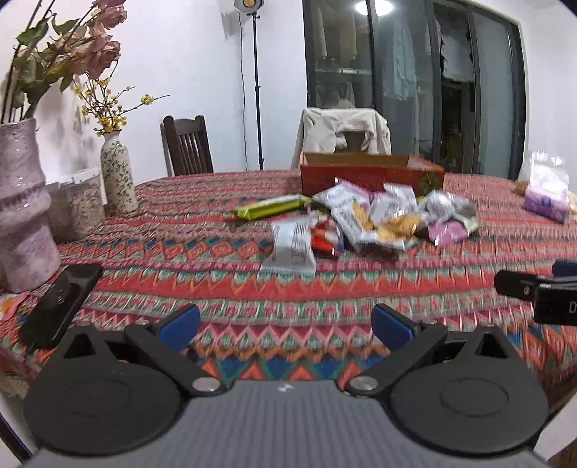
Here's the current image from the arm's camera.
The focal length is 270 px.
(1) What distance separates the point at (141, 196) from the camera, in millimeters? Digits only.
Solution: 636
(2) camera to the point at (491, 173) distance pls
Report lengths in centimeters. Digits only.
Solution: 209.5
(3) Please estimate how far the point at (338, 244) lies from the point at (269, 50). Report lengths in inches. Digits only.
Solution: 77.2
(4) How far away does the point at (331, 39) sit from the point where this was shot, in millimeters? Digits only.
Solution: 1807
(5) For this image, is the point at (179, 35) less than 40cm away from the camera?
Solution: no
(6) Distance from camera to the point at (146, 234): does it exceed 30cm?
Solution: yes
